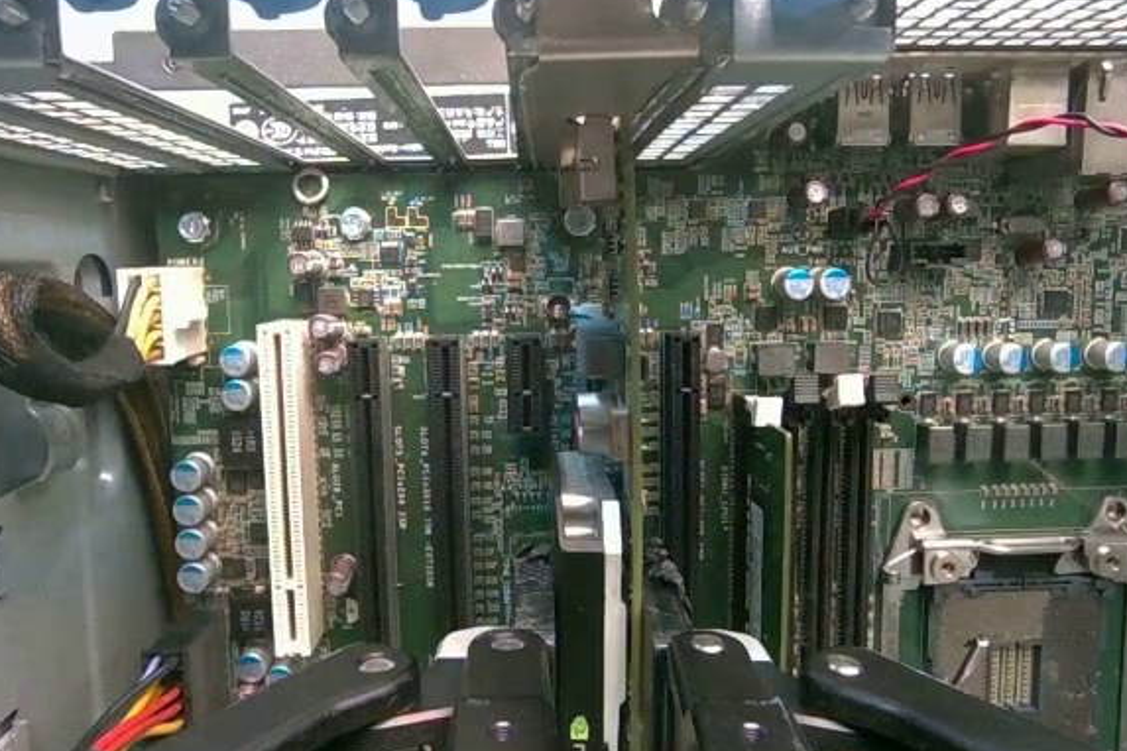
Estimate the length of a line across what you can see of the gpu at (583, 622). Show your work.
Real size ≈ 1.2 cm
Edge pixels: (554, 623), (625, 621)
Size in the image = √((625 - 554)² + (623 - 621)²) = 71 px
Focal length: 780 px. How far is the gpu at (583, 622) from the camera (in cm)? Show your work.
Distance from the camera = focal length · real size / size in the image = 780 · 1.2 / 71 = 13.2 cm
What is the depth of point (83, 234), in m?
0.181
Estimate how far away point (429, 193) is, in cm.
20.2
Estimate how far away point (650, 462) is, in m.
0.210
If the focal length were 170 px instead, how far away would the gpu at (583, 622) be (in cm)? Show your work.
Distance from the camera = focal length · real size / size in the image = 170 · 1.2 / 71 = 2.9 cm
